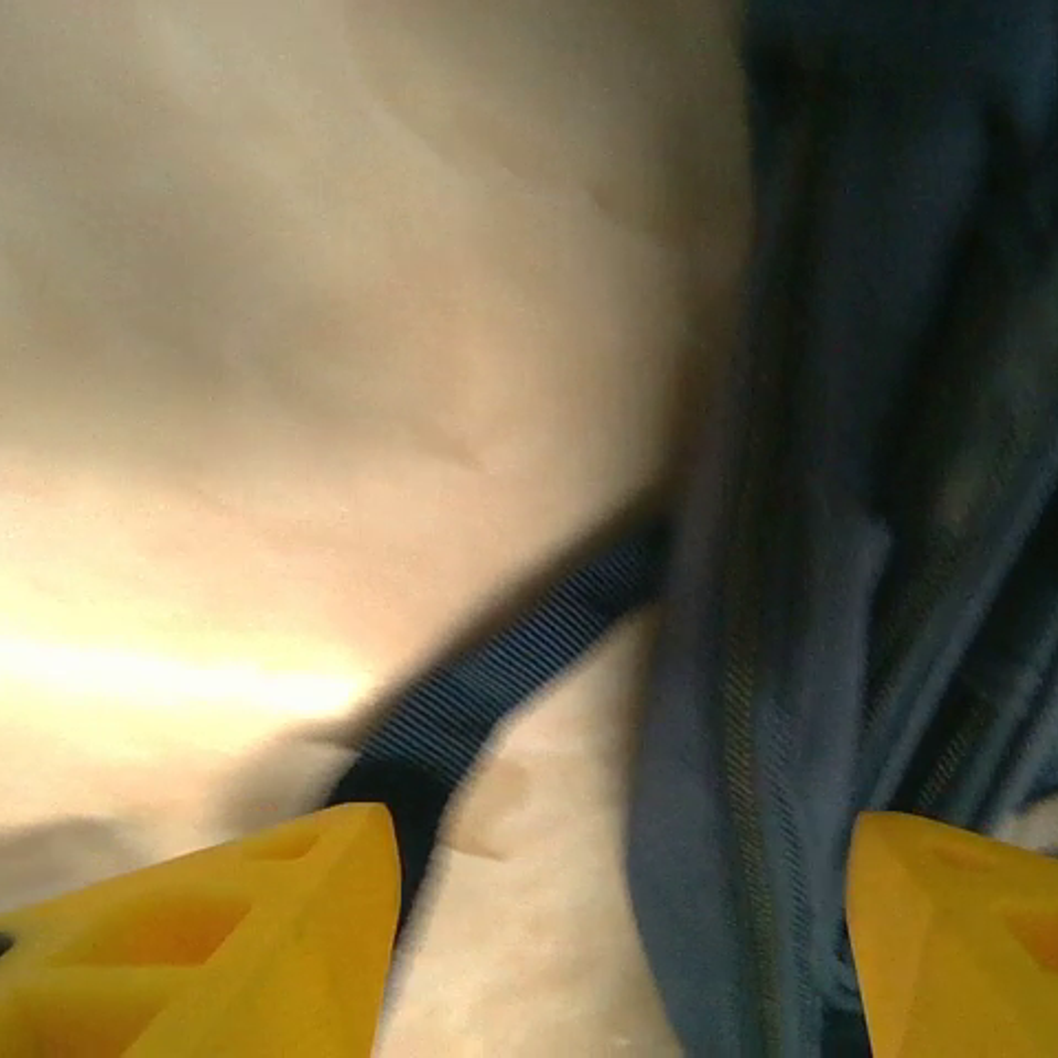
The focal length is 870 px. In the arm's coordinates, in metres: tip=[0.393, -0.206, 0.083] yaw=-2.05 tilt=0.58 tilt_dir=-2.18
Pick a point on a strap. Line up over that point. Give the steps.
Strap: pixel (497, 664)
Spot straight below the gripper: (406, 576)
Error right in the image ≈ 0.013 m
Error up in the image ≈ -0.023 m
Image right, in the arm's axes = (cos(yaw), sin(yaw)) = (cos(-2.05), sin(-2.05)) = (-0.461, -0.887)
Image up, in the arm's axes = (-sin(yaw), cos(yaw)) = (0.887, -0.461)
Move = error right × image right + error up × image up = 0.013 × (-0.461, -0.887) + (-0.023) × (0.887, -0.461) = (-0.026, -0.001) m
New position = tip + move = (0.393, -0.206) + (-0.026, -0.001) = (0.367, -0.207) m
Distance to move = √((-0.026)² + (-0.001)²) = 0.026 m
Lined up already (within 0.02 m)? 0.026 ≥ 0.02, so no
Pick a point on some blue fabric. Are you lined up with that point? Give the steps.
Blue fabric: pixel (807, 728)
Spot straight below the gripper: (406, 576)
Error right in the image ≈ 0.043 m
Error up in the image ≈ -0.016 m
Image right, in the arm's axes = (cos(yaw), sin(yaw)) = (cos(-2.05), sin(-2.05)) = (-0.461, -0.887)
Image up, in the arm's axes = (-sin(yaw), cos(yaw)) = (0.887, -0.461)
Move = error right × image right + error up × image up = 0.043 × (-0.461, -0.887) + (-0.016) × (0.887, -0.461) = (-0.034, -0.031) m
New position = tip + move = (0.393, -0.206) + (-0.034, -0.031) = (0.359, -0.237) m
Distance to move = √((-0.034)² + (-0.031)²) = 0.046 m
Lined up (within 0.02 m)? 0.046 ≥ 0.02, so no
